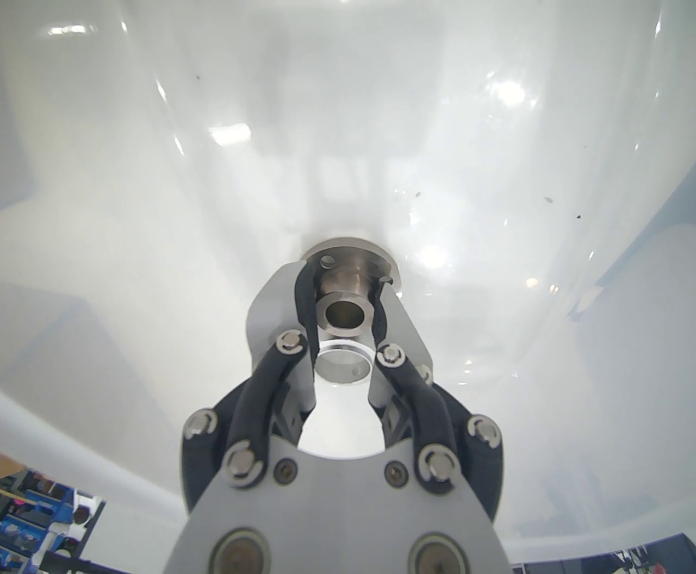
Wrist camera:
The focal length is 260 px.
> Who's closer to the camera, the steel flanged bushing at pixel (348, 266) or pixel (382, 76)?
pixel (382, 76)
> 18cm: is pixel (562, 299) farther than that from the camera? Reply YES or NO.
NO
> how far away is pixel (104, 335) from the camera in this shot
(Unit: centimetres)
18.7cm
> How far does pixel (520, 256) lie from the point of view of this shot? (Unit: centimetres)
11.8cm
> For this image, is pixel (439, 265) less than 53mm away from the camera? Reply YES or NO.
NO
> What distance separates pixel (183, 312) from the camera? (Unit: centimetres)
16.6cm
